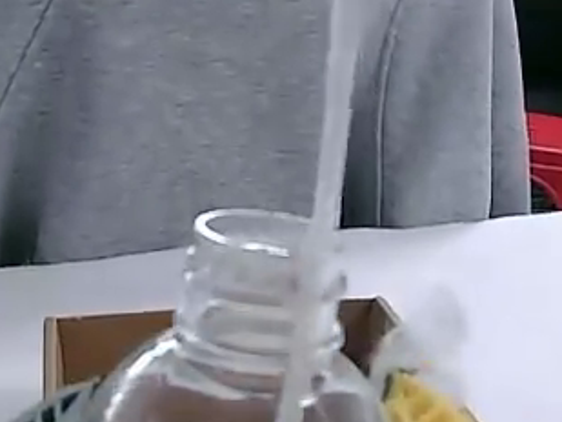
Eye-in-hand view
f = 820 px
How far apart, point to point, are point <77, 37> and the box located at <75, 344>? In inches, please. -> approximately 7.0 inches
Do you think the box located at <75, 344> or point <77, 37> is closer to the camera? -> the box located at <75, 344>
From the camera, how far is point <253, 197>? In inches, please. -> approximately 20.8 inches
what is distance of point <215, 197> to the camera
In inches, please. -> approximately 20.5 inches
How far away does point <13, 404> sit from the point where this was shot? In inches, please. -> approximately 15.1 inches
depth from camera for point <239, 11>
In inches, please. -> approximately 18.4 inches
